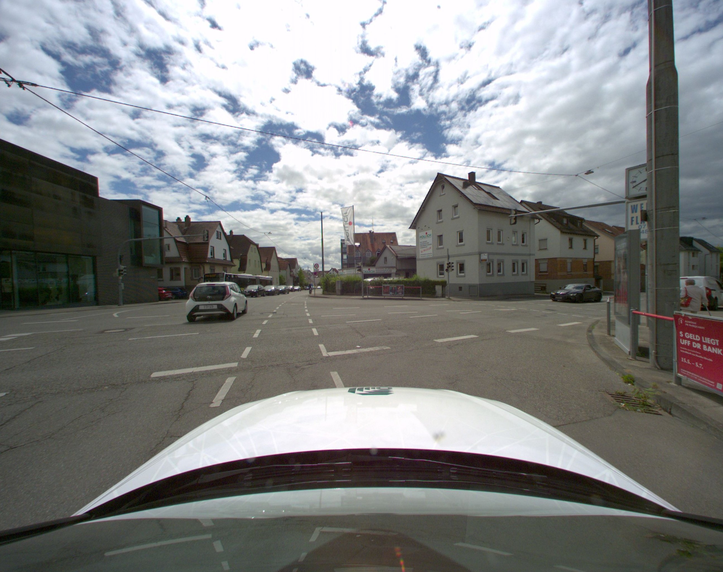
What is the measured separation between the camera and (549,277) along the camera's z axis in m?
33.9

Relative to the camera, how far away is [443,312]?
12235mm

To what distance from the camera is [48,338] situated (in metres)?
6.81

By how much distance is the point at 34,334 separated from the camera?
731 centimetres

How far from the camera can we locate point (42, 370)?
448 centimetres

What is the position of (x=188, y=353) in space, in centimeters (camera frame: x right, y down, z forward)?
(-361, 138, 547)

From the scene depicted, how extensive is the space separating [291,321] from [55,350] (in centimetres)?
548

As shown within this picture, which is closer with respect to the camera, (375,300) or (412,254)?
(375,300)

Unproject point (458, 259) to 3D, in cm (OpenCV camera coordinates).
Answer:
(942, -249, 2755)

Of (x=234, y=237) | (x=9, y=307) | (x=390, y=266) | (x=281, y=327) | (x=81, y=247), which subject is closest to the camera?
(x=281, y=327)

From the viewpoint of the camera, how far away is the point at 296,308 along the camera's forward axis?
47.2 ft

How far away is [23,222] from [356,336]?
901 inches

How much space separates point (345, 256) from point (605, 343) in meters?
60.5

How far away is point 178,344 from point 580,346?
9.60m

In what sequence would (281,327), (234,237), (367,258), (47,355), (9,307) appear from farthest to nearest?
1. (367,258)
2. (234,237)
3. (9,307)
4. (281,327)
5. (47,355)

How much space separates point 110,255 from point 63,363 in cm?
2462

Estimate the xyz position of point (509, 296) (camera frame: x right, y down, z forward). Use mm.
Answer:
(13394, 1089, 25407)

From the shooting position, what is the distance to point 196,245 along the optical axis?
120 ft

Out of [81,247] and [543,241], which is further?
[543,241]

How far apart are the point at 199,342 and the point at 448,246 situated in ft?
86.1

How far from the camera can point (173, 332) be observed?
742 cm

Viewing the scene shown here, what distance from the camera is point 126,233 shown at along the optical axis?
24.6 m

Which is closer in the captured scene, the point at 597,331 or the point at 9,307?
the point at 597,331
